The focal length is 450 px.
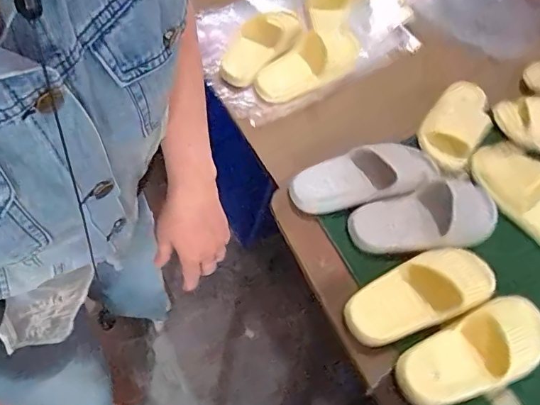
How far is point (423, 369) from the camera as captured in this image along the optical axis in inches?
26.19

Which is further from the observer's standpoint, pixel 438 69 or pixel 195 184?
pixel 438 69

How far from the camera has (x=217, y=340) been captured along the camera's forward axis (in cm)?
134.0

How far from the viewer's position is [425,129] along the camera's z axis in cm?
94.9

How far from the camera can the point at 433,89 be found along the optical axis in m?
1.176

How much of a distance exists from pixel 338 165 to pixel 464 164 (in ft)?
0.786

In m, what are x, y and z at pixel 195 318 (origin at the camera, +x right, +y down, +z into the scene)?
(-0.236, 0.366, 1.367)

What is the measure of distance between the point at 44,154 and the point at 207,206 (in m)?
0.249

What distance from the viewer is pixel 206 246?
19.89 inches

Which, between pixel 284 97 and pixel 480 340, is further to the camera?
pixel 284 97

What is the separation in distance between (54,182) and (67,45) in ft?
0.271

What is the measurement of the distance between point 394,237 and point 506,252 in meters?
0.271

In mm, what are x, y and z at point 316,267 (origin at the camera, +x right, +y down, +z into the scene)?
(75, 110, 761)

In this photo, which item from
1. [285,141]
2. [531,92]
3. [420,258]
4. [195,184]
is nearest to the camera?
[195,184]

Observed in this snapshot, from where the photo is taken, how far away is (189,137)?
46.8 centimetres

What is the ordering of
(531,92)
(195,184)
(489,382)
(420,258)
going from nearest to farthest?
(195,184)
(489,382)
(420,258)
(531,92)

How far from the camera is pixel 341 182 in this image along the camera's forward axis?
2.758ft

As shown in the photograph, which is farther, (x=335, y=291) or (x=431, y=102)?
(x=431, y=102)

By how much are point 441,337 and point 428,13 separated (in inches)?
36.03

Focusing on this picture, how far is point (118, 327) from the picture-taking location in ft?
4.244

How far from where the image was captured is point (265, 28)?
3.258 ft

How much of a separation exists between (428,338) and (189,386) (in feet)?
2.594

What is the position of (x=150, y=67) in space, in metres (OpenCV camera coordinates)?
(-0.081, -0.091, 0.295)
